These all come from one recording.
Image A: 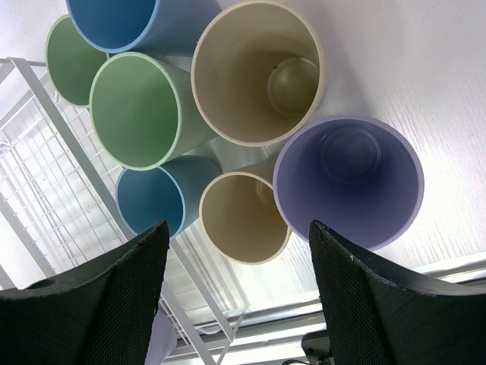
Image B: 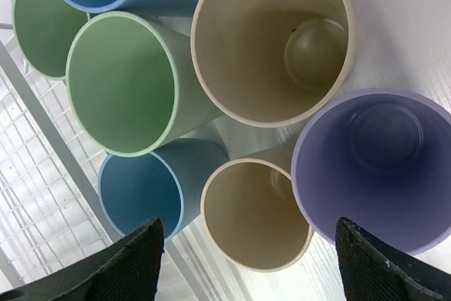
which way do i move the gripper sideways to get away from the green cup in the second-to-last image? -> right
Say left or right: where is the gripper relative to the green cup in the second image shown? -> right
